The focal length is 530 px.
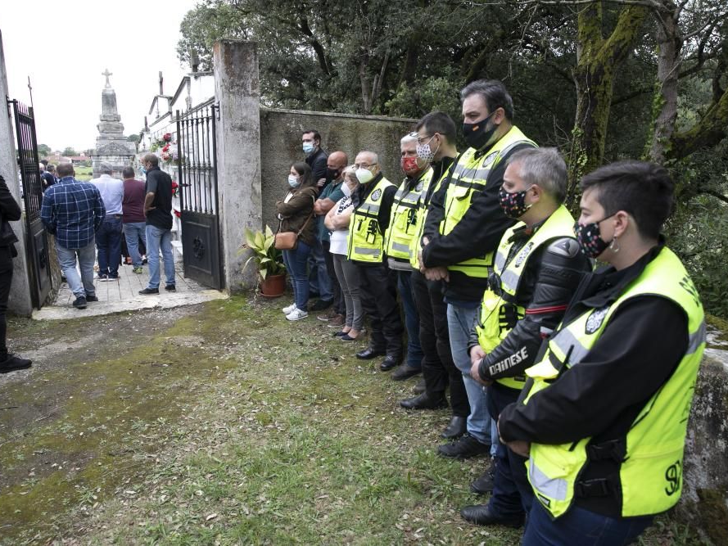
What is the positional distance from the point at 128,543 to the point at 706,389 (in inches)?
118

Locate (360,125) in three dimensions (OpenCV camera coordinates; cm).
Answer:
(-5, -214, 767)

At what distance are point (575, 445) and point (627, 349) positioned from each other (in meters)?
0.36

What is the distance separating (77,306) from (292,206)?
3.24 m

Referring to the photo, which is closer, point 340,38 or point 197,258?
point 197,258

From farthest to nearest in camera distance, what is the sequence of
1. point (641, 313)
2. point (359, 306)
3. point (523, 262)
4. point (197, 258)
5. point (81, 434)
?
point (197, 258), point (359, 306), point (81, 434), point (523, 262), point (641, 313)

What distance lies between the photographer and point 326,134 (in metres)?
7.47

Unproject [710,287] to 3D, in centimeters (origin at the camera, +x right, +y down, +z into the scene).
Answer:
(244, 10, 376)

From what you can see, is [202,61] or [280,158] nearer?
[280,158]

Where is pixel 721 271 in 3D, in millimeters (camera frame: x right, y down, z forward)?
(2475, -12, 3686)

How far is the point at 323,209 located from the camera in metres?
5.90

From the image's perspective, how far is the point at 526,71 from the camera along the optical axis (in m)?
11.9

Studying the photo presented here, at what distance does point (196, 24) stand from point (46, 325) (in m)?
29.1

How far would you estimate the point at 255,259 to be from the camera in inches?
279

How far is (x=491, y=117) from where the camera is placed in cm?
321

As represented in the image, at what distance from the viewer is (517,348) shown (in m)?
2.27

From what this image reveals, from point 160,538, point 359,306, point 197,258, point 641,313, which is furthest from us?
point 197,258

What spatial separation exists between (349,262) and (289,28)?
9745 millimetres

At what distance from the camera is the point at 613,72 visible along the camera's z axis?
704 cm

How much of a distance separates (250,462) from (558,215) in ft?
8.11

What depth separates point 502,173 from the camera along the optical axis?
303 centimetres

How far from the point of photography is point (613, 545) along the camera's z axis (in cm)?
165

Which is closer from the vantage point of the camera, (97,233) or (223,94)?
(223,94)
